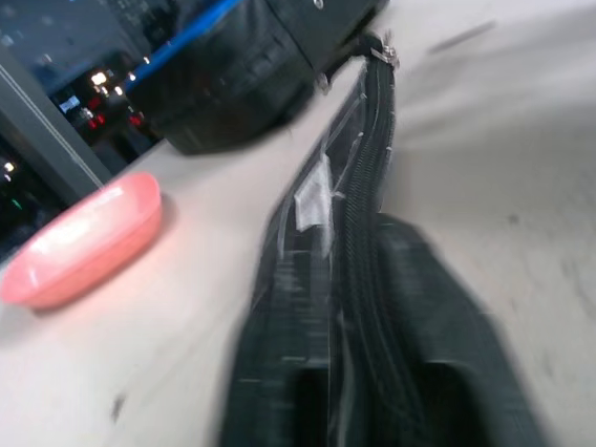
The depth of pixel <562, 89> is 244 millimetres.
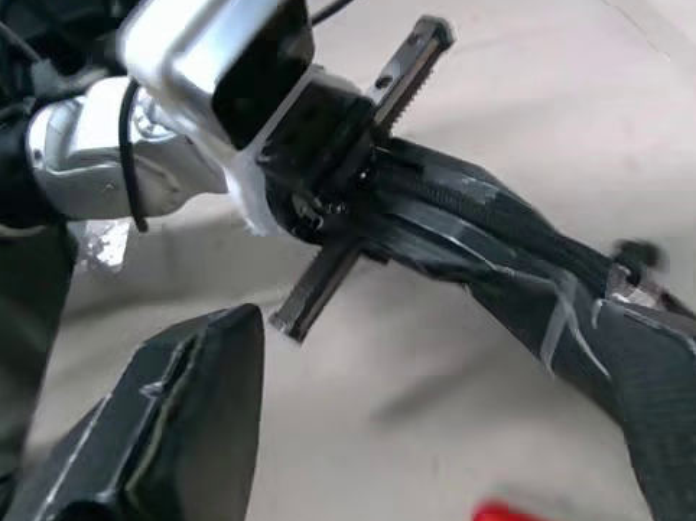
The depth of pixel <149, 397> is 65 millimetres.
